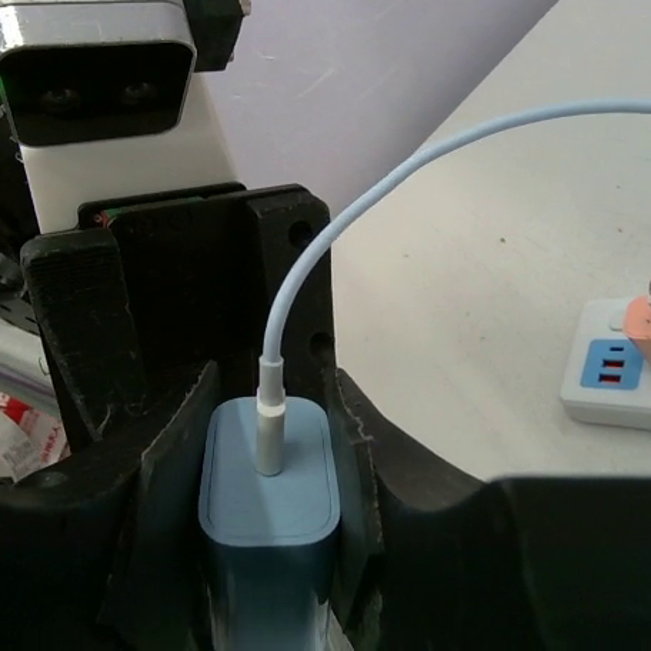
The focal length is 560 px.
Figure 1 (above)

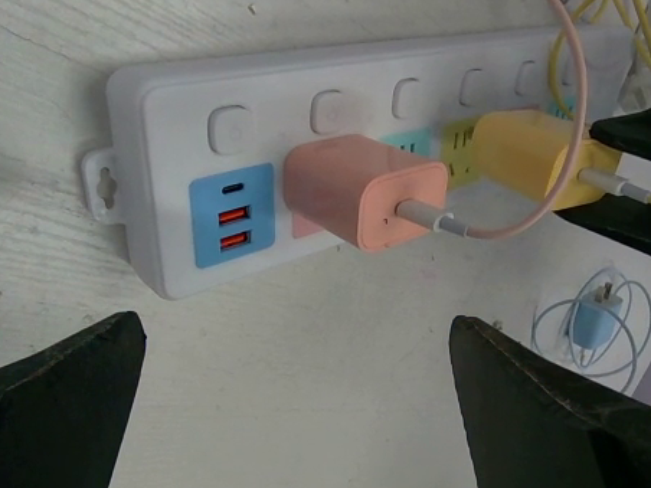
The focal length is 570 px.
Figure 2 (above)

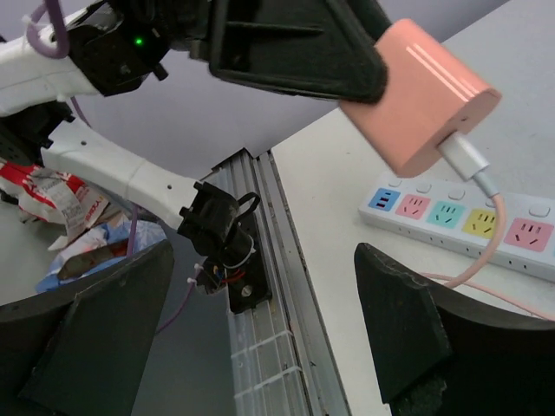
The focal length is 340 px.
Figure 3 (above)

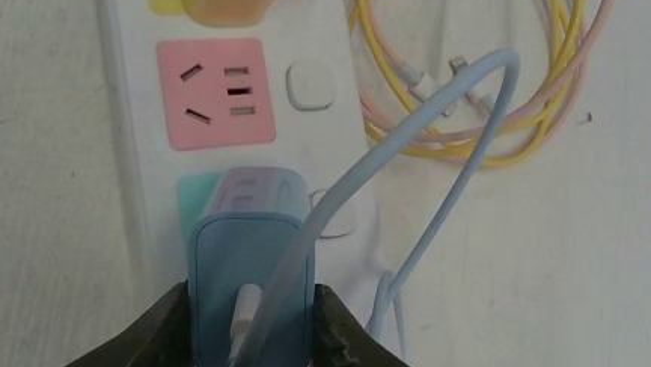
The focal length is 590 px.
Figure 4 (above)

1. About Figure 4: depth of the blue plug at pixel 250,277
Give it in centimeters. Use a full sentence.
From the lens, the blue plug at pixel 250,277 is about 13.4 centimetres away.
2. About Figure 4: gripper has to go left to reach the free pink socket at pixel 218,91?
Yes.
